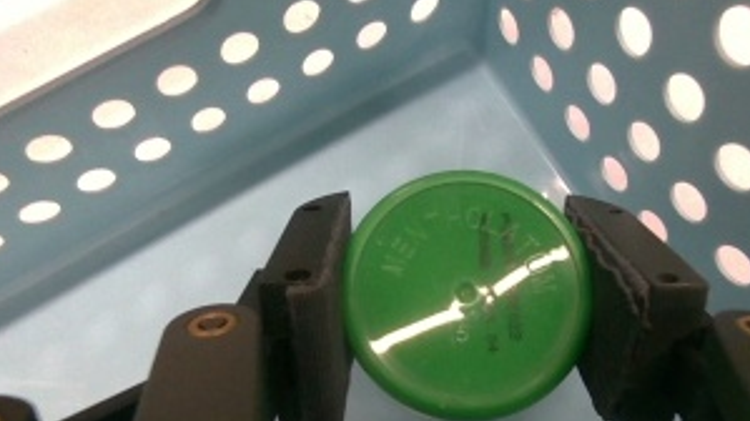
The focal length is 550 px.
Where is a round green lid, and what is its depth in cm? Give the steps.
Pixel: (467, 284)
Endpoints: (466, 171), (466, 419)
Span in the image = 419 − 171 = 248 px
True span ≈ 3.7 cm
Distance = focal length × true span ÷ span in the image = 550 × 3.7 ÷ 248 = 8.2 cm
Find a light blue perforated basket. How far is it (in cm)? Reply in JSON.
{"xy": [741, 111], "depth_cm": 8.5}
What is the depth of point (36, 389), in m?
0.138
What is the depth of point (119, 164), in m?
0.127
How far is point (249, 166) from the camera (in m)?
0.147
